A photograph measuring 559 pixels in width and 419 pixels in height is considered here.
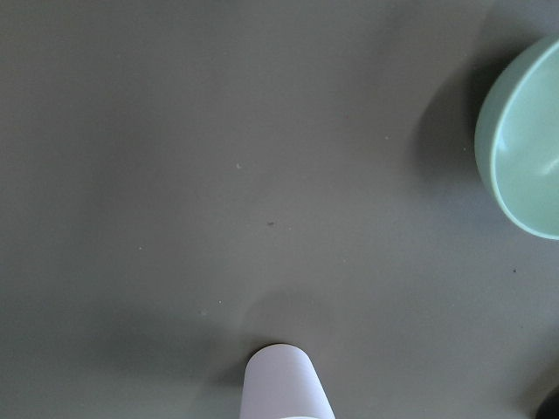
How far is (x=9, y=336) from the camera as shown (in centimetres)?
31.0

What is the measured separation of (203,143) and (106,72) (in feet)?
0.229

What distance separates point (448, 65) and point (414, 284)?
17.0 centimetres

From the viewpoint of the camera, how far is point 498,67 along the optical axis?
26.5 cm

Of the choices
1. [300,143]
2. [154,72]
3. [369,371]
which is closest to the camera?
[154,72]

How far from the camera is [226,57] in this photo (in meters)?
0.246

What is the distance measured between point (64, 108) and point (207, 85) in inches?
3.50

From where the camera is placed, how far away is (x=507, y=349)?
374 mm

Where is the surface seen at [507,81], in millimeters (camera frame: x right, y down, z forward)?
(128, -71, 227)

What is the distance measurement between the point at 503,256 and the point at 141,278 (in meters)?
0.288

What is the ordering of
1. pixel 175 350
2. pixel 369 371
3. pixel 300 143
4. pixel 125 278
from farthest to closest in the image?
pixel 369 371
pixel 175 350
pixel 125 278
pixel 300 143

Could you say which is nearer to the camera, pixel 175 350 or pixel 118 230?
pixel 118 230

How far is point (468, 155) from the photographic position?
28.9 centimetres

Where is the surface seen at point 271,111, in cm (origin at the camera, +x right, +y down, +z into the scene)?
(-0.6, -6.3, 26.2)

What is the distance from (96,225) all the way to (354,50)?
208 millimetres

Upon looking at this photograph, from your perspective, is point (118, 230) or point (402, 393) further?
point (402, 393)

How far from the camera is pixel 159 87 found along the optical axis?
24.9 cm

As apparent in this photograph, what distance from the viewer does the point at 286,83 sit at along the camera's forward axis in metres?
0.256

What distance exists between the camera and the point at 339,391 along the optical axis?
0.372 metres

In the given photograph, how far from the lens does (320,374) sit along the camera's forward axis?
1.186 ft

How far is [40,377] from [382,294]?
0.946 ft

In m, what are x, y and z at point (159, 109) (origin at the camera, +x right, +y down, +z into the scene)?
(-0.076, -0.062, 0.254)

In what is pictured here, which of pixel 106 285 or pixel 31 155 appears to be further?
pixel 106 285
